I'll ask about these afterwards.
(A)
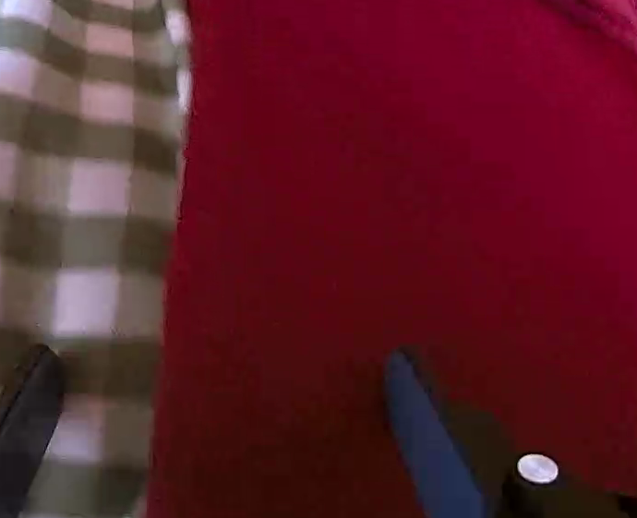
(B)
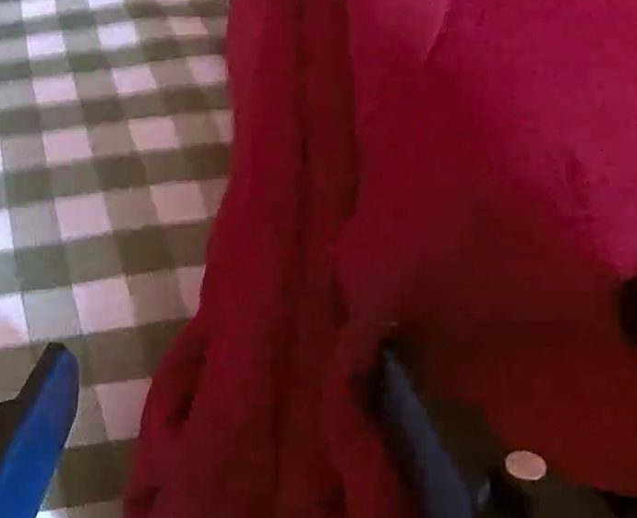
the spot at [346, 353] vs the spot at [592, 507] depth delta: 3.5 cm.
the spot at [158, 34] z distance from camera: 19.4 cm.
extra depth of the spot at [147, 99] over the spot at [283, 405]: 6.4 cm.
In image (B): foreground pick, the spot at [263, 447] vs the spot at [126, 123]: The spot at [263, 447].
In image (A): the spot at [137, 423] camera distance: 10.3 cm.
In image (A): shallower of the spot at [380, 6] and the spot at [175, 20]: The spot at [175, 20].
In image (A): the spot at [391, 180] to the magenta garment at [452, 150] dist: 3.4 cm.
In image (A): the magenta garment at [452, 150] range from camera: 18.4 cm.
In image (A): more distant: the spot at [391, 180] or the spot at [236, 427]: The spot at [391, 180].
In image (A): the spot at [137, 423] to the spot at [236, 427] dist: 2.0 cm.
